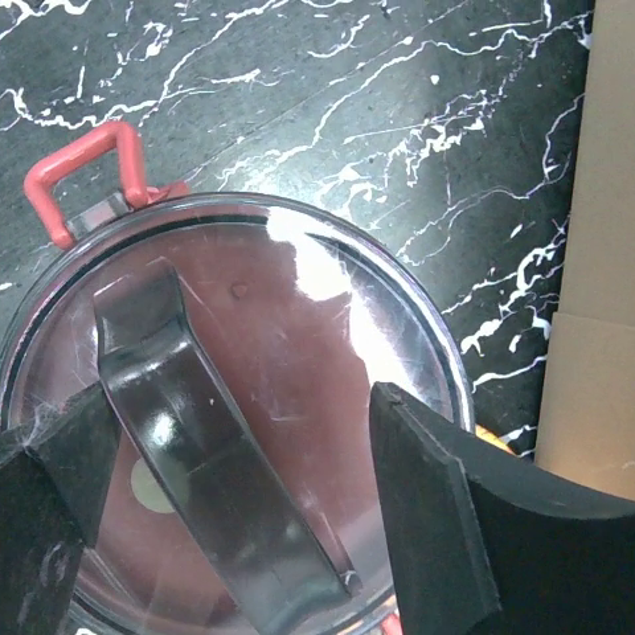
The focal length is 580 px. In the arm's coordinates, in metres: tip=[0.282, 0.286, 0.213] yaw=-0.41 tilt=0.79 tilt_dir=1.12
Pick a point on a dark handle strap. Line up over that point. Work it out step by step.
Dark handle strap: pixel (162, 359)
Spot straight below the gripper: (242, 391)
Offset right in the image ≈ -0.018 m
Offset up in the image ≈ 0.011 m
Image right, in the arm's axes = (cos(yaw), sin(yaw)) = (cos(-0.41), sin(-0.41)) = (0.917, -0.399)
Image up, in the arm's axes = (-sin(yaw), cos(yaw)) = (0.399, 0.917)
Move = offset right · image right + offset up · image up = -0.018 · (0.917, -0.399) + 0.011 · (0.399, 0.917) = (-0.012, 0.017) m
Target = tip + move = (0.282, 0.286) + (-0.012, 0.017) = (0.270, 0.303) m
Length of the move = √((-0.012)² + 0.017²) = 0.021 m
Already lined up (within 0.02 m)? 0.021 ≥ 0.02, so no
